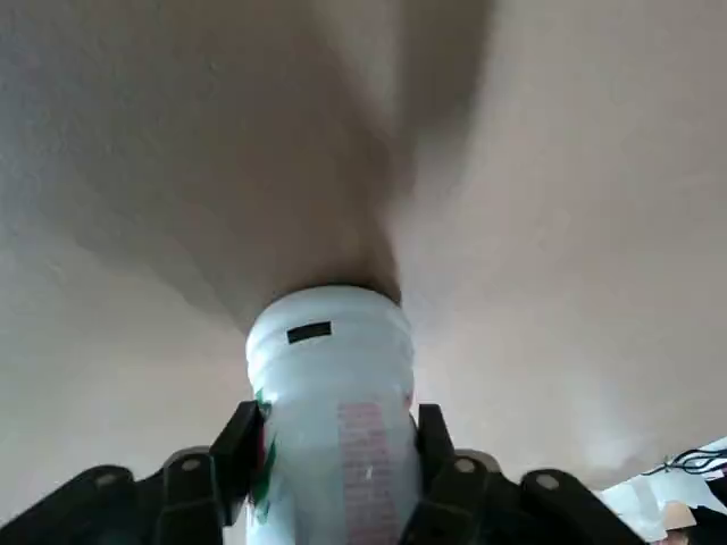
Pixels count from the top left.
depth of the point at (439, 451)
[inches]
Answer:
Approximately 4.5 in
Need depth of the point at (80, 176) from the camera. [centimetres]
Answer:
Approximately 10.2 cm
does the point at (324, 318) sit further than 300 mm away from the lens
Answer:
Nope
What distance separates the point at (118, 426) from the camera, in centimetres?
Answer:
Approximately 23.0 cm
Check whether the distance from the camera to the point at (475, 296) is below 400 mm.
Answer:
Yep
